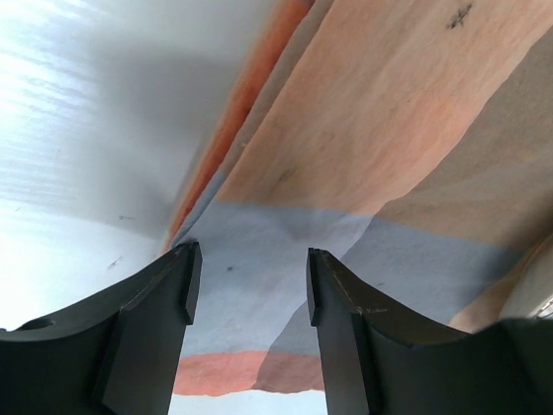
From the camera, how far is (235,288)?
16.9 cm

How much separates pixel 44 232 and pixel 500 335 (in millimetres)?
142

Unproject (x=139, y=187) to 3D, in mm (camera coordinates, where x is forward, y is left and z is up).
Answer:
(128, 46, 7)

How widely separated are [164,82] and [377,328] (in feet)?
0.27

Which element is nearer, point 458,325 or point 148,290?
point 148,290

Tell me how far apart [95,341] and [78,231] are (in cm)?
7.9

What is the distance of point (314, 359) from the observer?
224 mm

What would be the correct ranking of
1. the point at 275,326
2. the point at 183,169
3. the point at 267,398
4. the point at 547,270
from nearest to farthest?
the point at 183,169 → the point at 547,270 → the point at 275,326 → the point at 267,398

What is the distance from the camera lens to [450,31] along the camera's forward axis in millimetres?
103

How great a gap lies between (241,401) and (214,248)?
16.8cm

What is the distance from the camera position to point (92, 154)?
11.7 cm

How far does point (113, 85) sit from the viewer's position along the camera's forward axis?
10.4 centimetres

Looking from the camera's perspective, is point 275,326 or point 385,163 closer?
point 385,163

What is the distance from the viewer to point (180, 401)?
0.25m

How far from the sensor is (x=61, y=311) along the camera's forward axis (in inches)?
3.33

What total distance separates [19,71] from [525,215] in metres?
0.19

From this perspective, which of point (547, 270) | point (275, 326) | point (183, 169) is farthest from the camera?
point (275, 326)

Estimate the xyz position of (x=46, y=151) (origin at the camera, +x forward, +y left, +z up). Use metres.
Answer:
(0.113, 0.068, 0.017)

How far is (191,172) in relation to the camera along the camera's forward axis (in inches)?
5.04

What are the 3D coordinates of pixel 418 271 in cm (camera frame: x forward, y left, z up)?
(18.7, -6.8, -3.1)

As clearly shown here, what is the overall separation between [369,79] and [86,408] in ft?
0.33

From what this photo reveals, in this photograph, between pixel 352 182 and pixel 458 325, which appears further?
pixel 458 325

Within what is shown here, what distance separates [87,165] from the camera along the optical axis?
0.12 m
